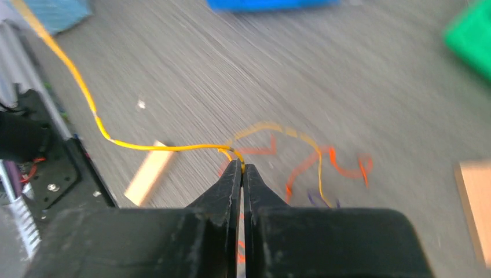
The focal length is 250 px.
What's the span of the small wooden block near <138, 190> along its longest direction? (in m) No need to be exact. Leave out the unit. 0.07
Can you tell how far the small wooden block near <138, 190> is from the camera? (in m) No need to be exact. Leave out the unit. 0.29
